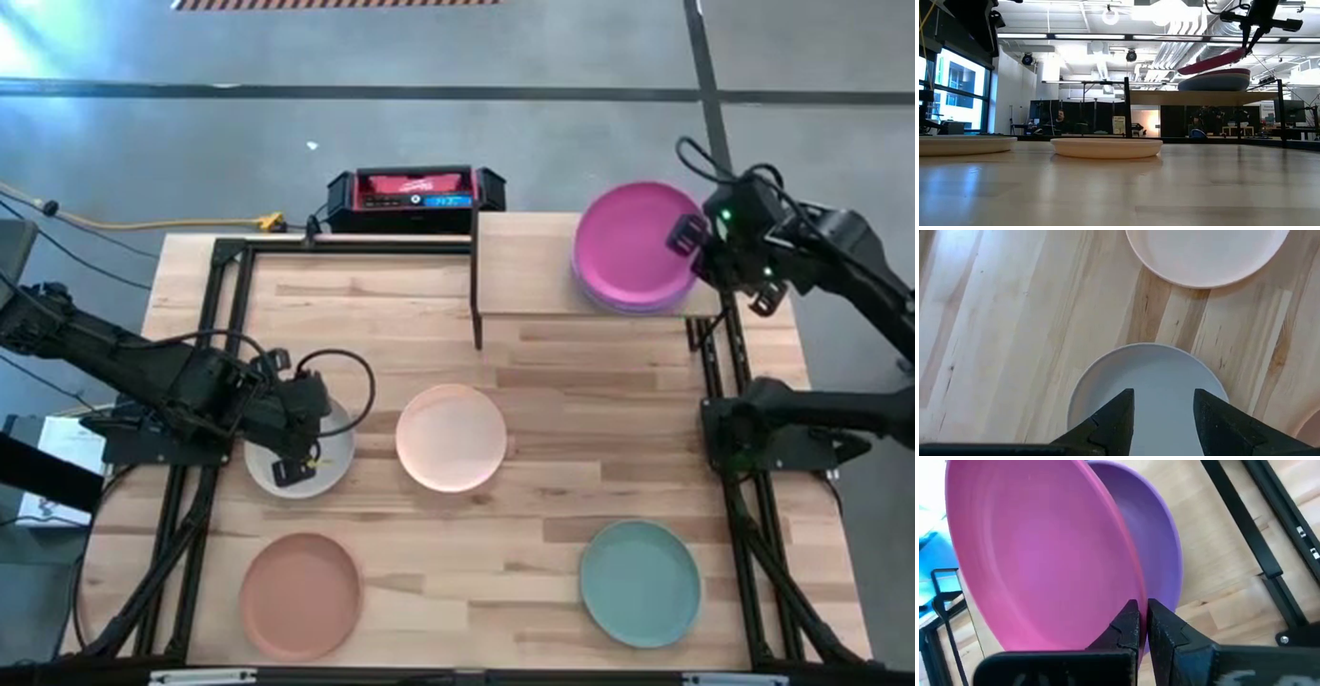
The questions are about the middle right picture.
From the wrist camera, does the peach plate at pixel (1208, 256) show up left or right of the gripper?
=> Aligning the TCP with the peach plate at pixel (1208, 256) requires a shift to the right.
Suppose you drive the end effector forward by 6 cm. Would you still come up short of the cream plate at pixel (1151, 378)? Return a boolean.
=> True
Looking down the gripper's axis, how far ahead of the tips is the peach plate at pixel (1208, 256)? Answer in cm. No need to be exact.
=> The approach-axis offset between the TCP and the peach plate at pixel (1208, 256) is 20 cm.
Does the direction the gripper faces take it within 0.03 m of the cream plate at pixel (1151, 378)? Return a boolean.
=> False
